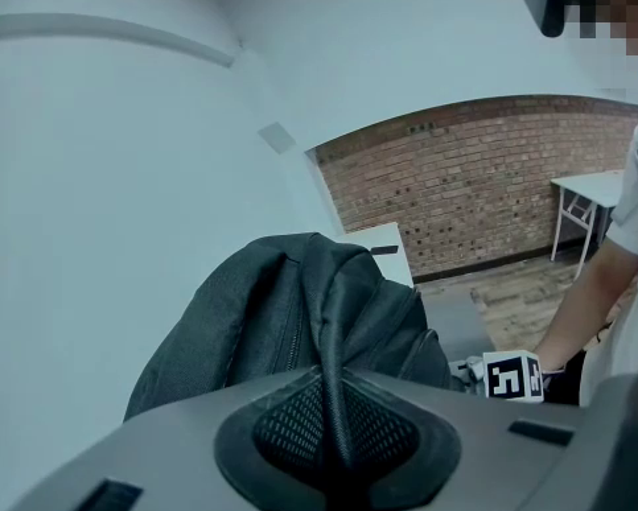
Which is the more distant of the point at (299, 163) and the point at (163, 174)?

The point at (299, 163).

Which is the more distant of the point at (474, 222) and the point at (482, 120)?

The point at (474, 222).

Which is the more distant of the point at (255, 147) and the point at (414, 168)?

The point at (414, 168).

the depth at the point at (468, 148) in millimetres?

1155 mm.

